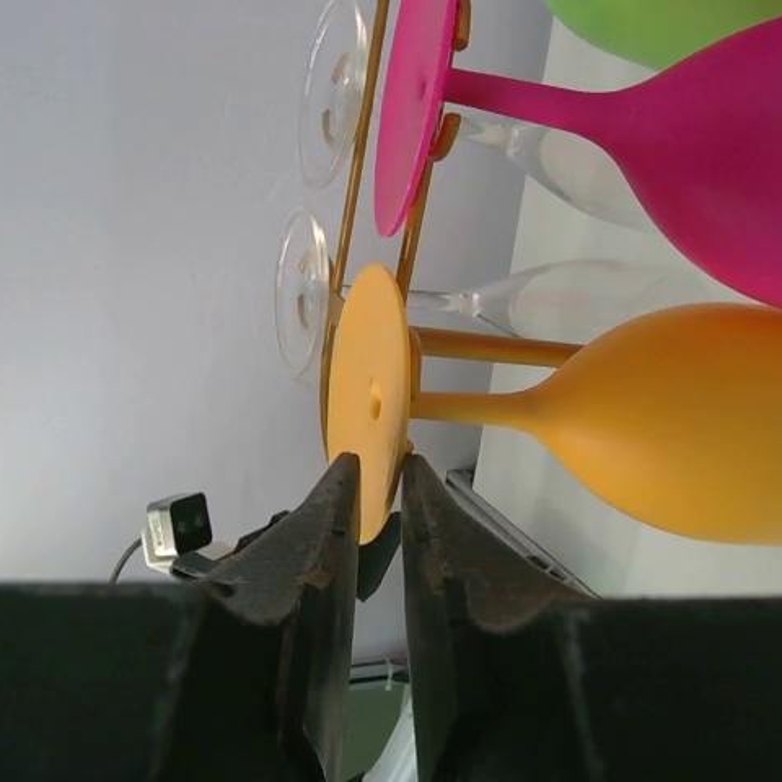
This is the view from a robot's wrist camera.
### Tell me how much farther the gripper must advance to line up with the thin pink disc.
1: 11.9 cm 2: 7.2 cm
2: 7.2 cm

### What left-right shift would put the TCP in line with the thin pink disc? Report lengths in cm.
right 1.1 cm

